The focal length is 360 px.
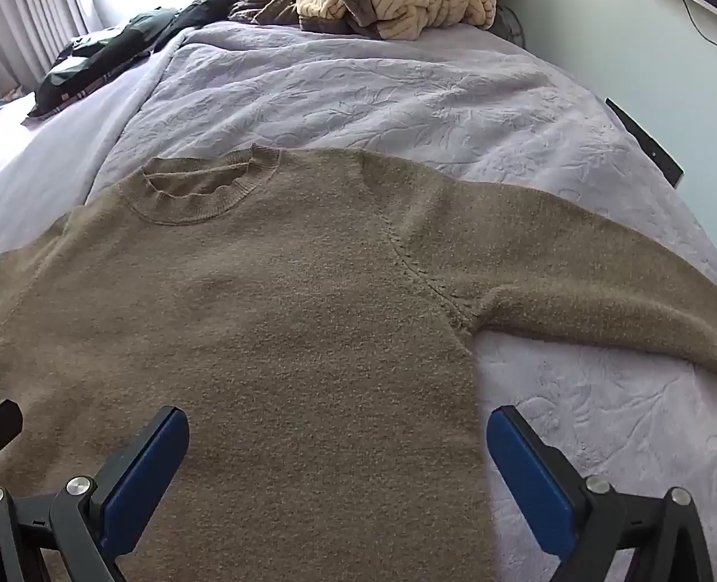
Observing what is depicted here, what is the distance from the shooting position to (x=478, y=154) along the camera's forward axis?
0.322 m

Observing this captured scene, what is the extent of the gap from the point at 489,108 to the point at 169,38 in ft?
2.567

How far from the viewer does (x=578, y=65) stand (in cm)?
106.0

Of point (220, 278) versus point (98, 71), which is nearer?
point (220, 278)

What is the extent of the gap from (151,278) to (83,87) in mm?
680

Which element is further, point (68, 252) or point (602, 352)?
point (68, 252)

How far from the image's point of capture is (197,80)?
452 mm

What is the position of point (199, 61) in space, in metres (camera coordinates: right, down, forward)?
(-0.276, -0.419, 0.493)

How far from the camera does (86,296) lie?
234mm

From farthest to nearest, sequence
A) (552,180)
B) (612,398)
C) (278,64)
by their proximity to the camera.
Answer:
(278,64) > (552,180) > (612,398)

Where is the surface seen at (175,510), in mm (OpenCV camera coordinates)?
(-101, 122, 150)

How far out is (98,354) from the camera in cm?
20.5

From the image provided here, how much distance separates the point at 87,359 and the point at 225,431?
13.1 cm

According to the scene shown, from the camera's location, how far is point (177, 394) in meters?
0.192

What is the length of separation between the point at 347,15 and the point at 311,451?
69.4 cm

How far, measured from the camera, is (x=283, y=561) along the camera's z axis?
0.442 ft

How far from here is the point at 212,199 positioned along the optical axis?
29.7 cm

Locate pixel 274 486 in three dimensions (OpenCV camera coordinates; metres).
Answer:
(-0.044, 0.103, 0.163)

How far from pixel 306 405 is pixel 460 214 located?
185mm

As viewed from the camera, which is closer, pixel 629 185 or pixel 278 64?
pixel 629 185

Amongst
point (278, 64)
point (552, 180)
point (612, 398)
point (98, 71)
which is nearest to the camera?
point (612, 398)

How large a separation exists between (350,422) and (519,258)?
16.4 centimetres

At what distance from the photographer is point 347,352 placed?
20.9cm
